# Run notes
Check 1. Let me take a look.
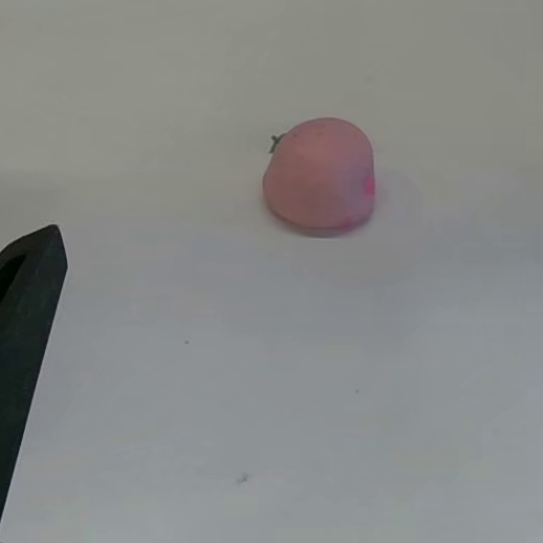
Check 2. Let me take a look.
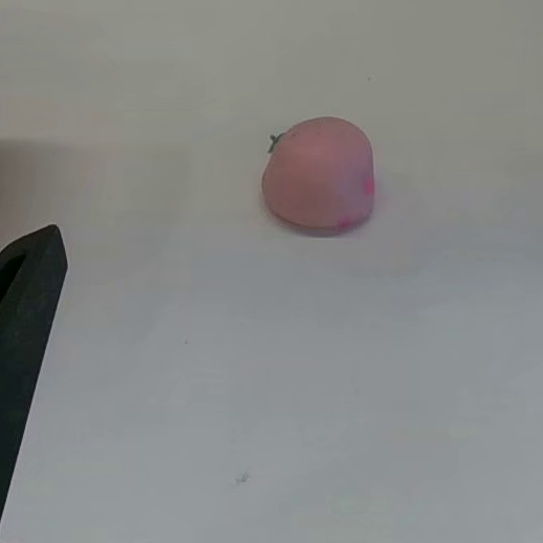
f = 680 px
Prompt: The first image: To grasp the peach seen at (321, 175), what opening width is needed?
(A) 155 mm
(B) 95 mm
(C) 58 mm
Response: C

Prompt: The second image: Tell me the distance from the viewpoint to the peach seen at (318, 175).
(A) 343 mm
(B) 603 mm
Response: A

